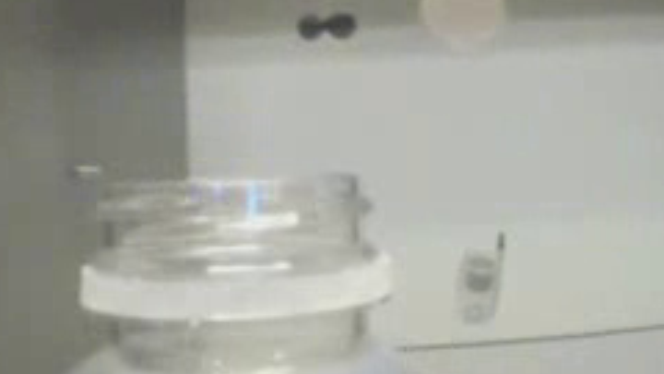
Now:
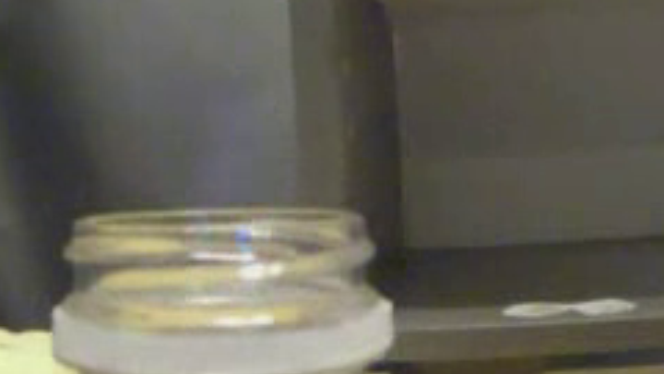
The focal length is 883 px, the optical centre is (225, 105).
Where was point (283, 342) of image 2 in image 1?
moved
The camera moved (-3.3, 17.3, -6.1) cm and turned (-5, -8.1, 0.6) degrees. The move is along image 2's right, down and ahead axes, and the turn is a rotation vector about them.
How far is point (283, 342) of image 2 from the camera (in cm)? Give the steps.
Same point in image 1: it moved, so can't triangulate
Depth by eye ~ 9.4 cm
